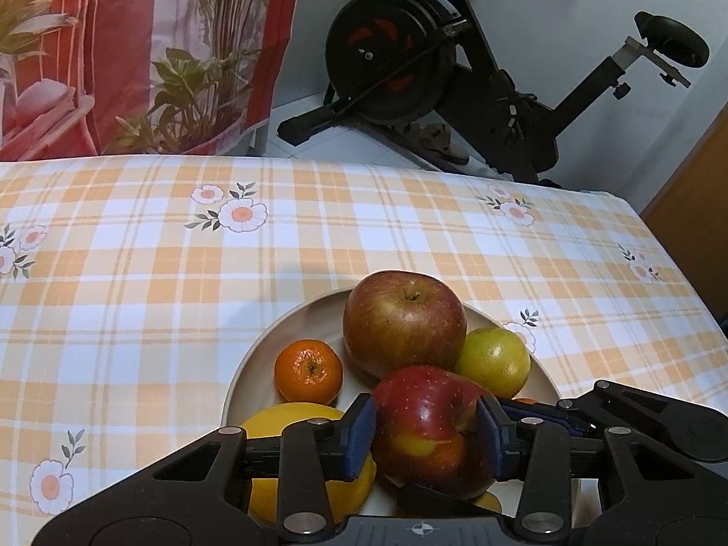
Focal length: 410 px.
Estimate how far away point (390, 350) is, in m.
0.20
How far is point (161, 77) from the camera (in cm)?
47.3
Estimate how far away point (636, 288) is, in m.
0.40
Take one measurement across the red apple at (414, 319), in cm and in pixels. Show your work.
Physical size ≈ 6.5 cm
Edge pixels: (343, 331), (464, 311)
Apparent size = √((464 − 343)² + (331 − 311)²) = 123 px
